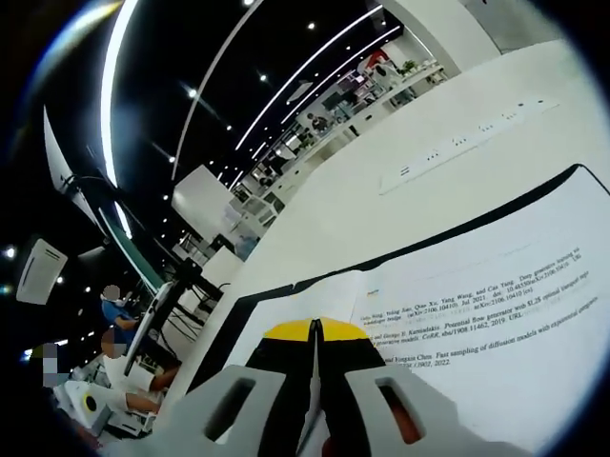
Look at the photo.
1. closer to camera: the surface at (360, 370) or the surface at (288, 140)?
The surface at (360, 370)
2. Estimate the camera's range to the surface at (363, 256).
17.8 centimeters
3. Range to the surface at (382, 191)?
24.2 centimeters
